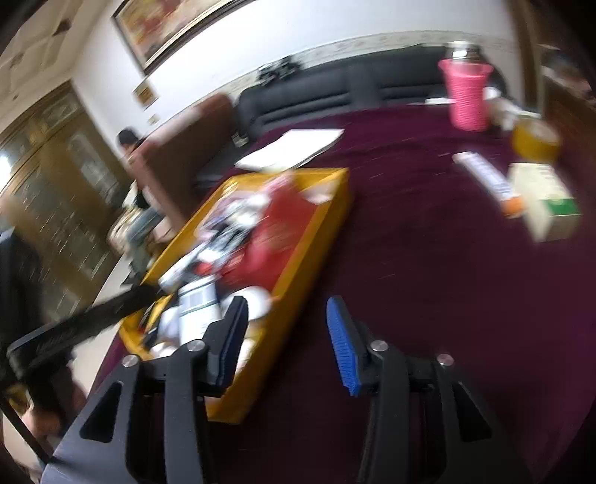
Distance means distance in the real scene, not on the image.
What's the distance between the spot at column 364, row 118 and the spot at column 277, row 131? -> 25.3 centimeters
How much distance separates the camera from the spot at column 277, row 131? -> 60.1 centimeters
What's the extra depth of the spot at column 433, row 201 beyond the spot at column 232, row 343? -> 15.2 centimeters
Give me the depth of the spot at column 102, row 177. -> 214.2 centimeters
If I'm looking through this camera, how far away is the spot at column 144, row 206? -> 142.3 centimeters
